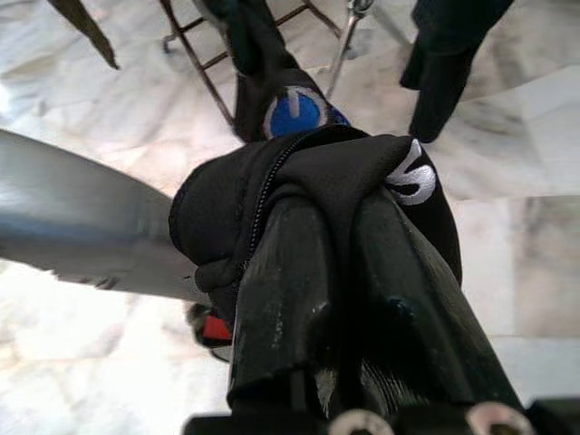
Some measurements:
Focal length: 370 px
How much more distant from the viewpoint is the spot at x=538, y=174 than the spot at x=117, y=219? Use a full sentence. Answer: With the spot at x=117, y=219 set to zero depth, the spot at x=538, y=174 sits at 55.0 cm.
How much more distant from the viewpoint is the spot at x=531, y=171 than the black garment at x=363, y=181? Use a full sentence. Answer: With the black garment at x=363, y=181 set to zero depth, the spot at x=531, y=171 sits at 74.5 cm.
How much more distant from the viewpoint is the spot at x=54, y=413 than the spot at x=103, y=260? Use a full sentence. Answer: With the spot at x=103, y=260 set to zero depth, the spot at x=54, y=413 sits at 53.4 cm.
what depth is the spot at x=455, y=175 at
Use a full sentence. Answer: The estimated depth of the spot at x=455, y=175 from the camera is 84.6 cm.
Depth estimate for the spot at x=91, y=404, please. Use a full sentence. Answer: Relative to the camera, the spot at x=91, y=404 sits at a depth of 79.5 cm.
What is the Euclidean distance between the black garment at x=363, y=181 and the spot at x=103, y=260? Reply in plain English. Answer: Straight-line distance, the black garment at x=363, y=181 to the spot at x=103, y=260: 25.0 cm.
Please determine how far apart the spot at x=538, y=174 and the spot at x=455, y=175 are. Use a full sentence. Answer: distance from the spot at x=538, y=174 to the spot at x=455, y=175 is roughly 17.5 cm
